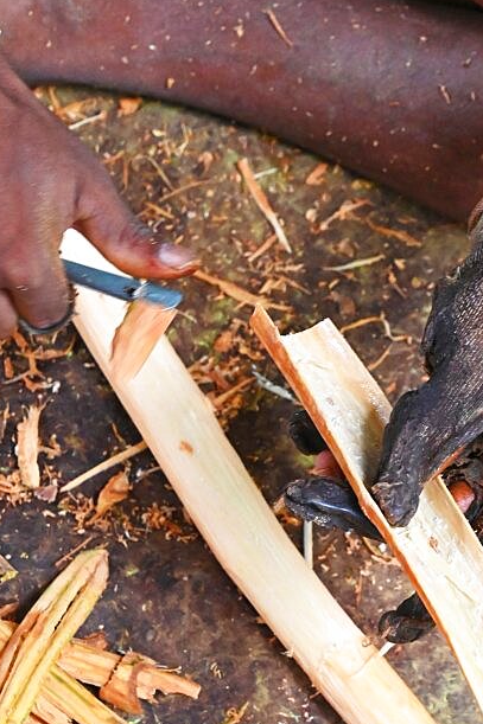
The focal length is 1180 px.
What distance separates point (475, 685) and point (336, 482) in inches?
14.6

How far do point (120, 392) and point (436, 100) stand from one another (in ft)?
2.97

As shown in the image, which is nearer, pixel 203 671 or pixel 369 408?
pixel 369 408

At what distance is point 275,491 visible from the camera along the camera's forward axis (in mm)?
2432

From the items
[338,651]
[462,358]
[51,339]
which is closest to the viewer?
[462,358]

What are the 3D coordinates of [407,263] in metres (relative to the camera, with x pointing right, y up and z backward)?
(0.37, 0.22, -2.62)

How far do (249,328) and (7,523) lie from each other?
0.66m

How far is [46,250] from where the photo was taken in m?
1.91

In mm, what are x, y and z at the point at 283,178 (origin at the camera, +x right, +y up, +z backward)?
(96, 424, -2718)

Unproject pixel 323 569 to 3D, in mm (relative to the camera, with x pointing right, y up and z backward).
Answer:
(164, -416, -2360)

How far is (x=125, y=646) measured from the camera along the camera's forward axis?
2.31 meters

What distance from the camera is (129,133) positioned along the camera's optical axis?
2757mm

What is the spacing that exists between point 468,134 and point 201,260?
2.12 ft

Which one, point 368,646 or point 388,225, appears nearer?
point 368,646

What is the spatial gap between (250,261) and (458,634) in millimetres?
1106

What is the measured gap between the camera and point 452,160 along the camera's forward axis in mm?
2501

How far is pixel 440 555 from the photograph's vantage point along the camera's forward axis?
1.81 metres

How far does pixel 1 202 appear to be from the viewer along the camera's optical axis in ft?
6.17

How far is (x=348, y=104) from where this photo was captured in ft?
8.39

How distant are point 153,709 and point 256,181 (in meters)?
1.19

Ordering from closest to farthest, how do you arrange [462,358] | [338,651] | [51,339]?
[462,358] < [338,651] < [51,339]

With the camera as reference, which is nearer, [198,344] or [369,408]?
[369,408]

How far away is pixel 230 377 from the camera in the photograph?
253 centimetres
